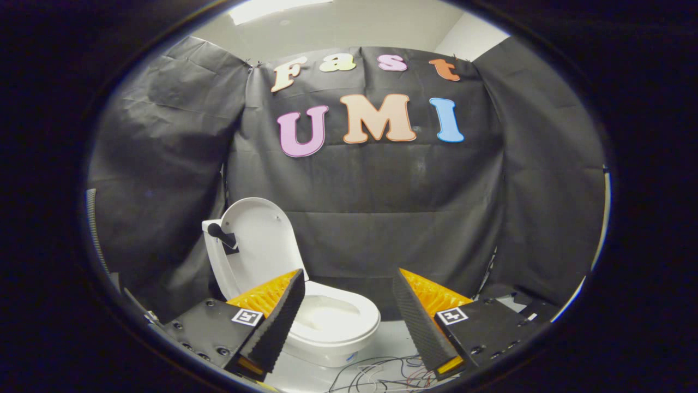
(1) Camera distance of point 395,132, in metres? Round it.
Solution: 0.77
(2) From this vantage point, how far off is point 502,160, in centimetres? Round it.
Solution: 75
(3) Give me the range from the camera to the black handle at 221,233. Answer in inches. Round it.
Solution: 16
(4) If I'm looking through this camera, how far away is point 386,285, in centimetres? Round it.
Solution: 85
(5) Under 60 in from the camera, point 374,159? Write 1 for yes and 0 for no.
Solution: 1
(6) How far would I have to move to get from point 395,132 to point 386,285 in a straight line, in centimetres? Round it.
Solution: 89
